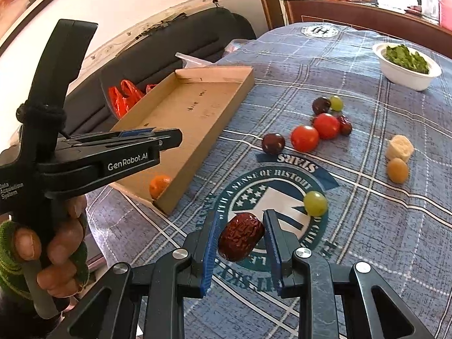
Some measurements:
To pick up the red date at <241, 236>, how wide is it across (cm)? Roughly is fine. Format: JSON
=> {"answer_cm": 2}
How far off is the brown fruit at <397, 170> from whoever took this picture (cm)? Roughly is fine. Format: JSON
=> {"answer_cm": 16}
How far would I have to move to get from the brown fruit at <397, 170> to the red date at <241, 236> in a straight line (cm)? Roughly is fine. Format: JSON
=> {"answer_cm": 18}
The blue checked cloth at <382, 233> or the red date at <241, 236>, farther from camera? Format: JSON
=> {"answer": "blue checked cloth"}
